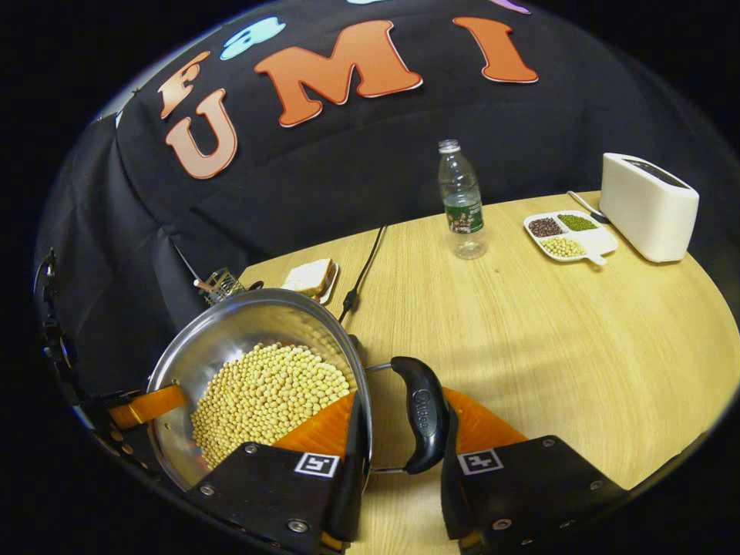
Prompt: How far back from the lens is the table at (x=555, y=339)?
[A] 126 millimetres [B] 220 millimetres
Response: B

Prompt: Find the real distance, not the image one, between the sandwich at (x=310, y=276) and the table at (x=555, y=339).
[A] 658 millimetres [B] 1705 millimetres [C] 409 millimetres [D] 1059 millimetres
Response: C

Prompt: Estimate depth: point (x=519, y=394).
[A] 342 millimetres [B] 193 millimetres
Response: B

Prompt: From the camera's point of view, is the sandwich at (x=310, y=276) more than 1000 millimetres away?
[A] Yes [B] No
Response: B

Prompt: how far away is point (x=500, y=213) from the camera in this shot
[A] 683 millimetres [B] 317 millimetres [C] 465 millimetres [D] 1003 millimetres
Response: C

